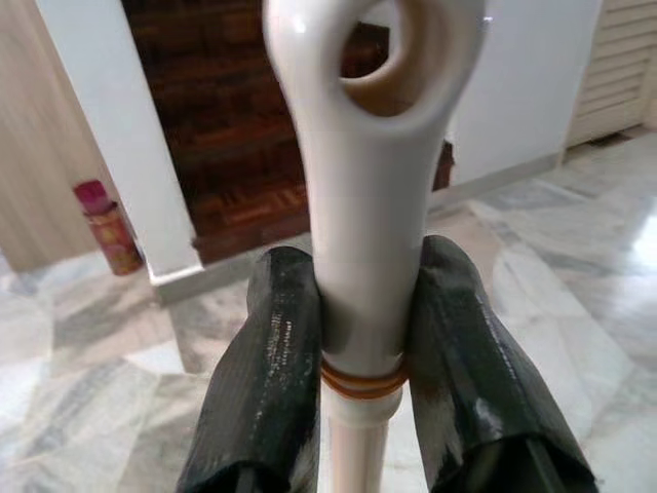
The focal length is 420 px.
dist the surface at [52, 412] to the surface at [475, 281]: 1183 mm
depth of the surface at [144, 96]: 940 mm
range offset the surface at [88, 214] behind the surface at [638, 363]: 308 mm
